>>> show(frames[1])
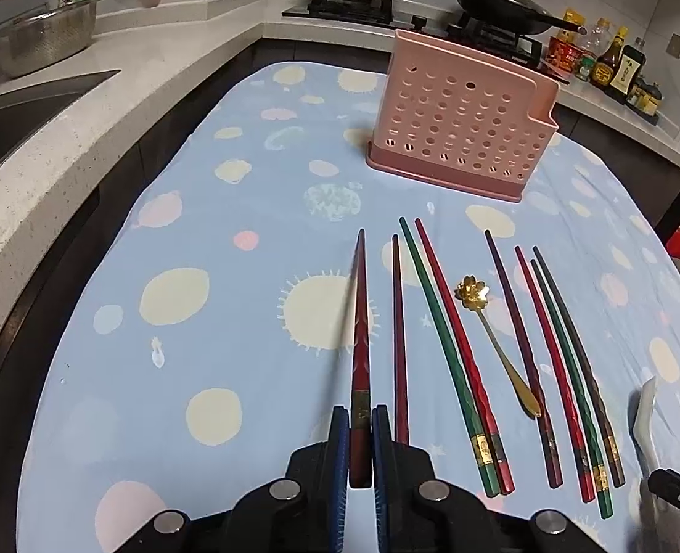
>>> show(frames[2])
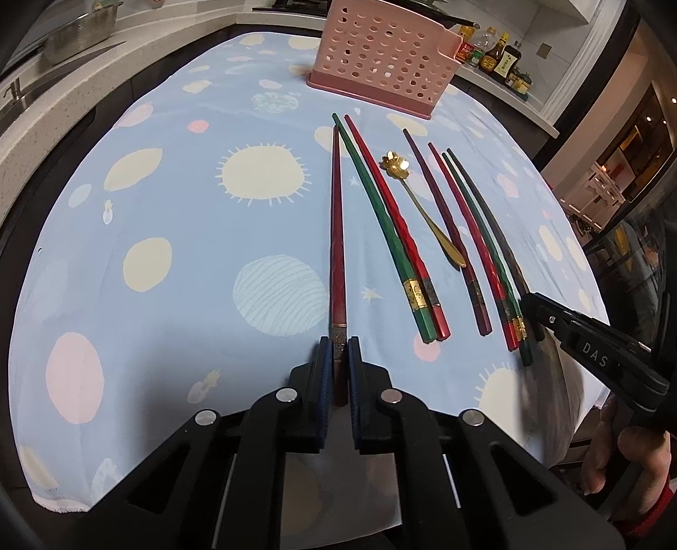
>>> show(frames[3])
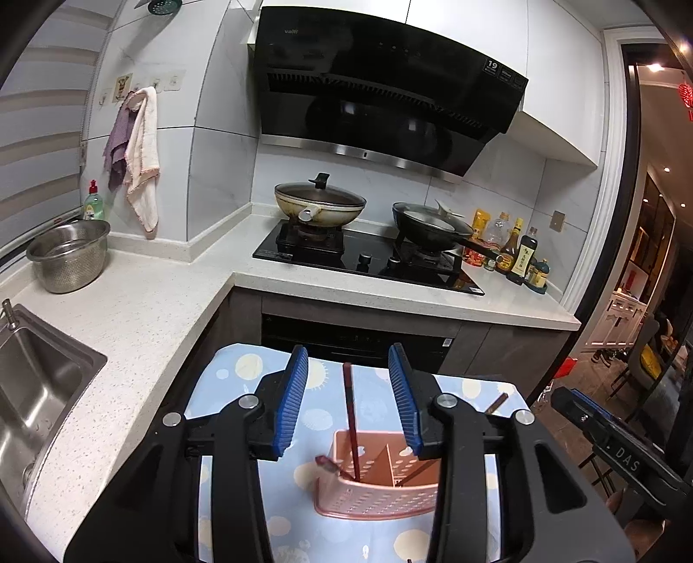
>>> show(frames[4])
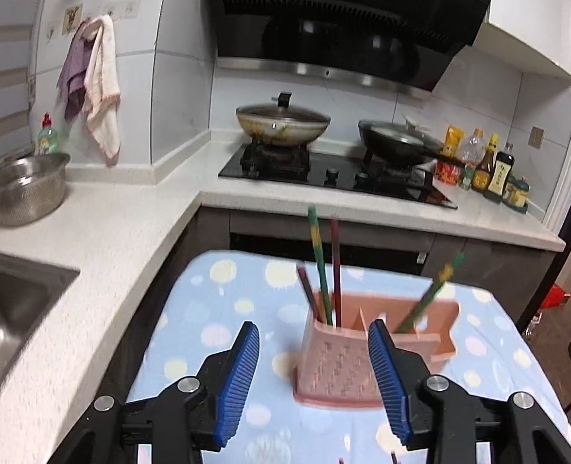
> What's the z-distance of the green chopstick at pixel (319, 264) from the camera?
The camera is 0.309 metres from the green chopstick at pixel (319, 264).
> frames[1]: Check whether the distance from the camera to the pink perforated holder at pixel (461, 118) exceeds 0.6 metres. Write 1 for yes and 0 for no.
0
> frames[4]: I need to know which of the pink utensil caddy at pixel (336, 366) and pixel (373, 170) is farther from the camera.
Pixel (373, 170) is the farther one.
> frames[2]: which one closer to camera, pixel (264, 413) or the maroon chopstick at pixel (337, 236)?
Pixel (264, 413), by the look of it.
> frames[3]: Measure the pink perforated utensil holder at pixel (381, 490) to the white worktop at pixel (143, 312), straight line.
Somewhere around 0.506 metres.
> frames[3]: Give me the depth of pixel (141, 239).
0.581 metres or so.
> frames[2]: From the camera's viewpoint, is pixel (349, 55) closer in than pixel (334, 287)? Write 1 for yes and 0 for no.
0
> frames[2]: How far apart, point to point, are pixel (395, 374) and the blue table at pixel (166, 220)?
Somewhere around 0.161 metres.
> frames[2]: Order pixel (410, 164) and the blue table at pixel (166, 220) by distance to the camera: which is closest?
The blue table at pixel (166, 220) is closer to the camera.
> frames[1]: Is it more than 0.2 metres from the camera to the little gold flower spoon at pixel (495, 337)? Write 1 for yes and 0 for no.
1
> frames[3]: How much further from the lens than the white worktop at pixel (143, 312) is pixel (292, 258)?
Something like 0.352 metres.
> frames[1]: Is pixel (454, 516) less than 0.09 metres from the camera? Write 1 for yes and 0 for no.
1
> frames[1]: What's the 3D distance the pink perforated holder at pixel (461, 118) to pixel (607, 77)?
The distance is about 1.154 metres.
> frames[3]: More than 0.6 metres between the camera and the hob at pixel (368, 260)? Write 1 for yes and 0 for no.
1
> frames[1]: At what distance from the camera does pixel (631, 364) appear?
Around 0.262 metres.
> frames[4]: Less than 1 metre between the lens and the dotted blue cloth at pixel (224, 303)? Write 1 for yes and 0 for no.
1
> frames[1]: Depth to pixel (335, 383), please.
Its depth is about 0.221 metres.
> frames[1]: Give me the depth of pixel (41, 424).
Maybe 0.169 metres.
